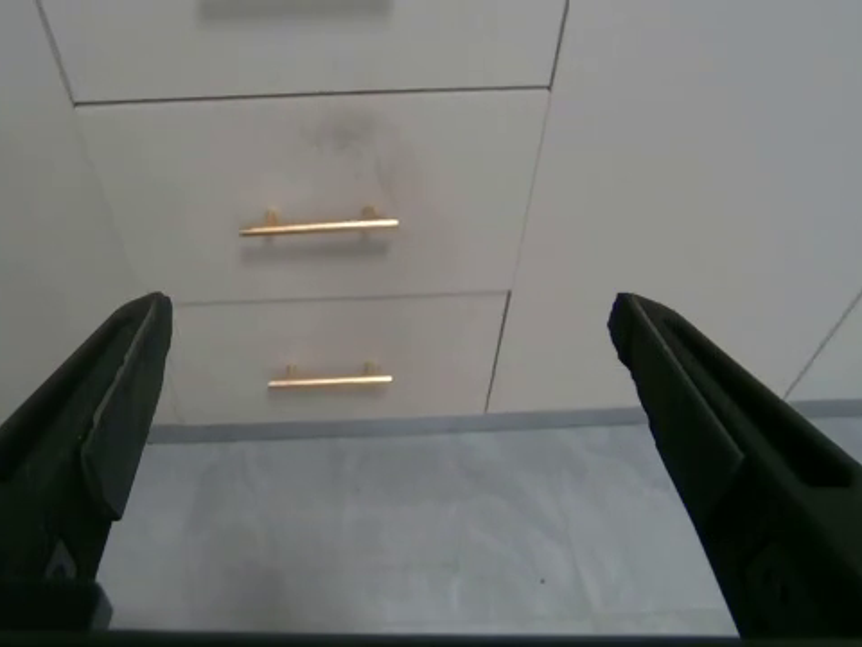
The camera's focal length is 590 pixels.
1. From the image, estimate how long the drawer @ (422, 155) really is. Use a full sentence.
The object referred to as the drawer @ (422, 155) is roughly 384 millimetres long.
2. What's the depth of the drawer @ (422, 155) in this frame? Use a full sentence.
Measured from the camera, the drawer @ (422, 155) is 511 millimetres away.
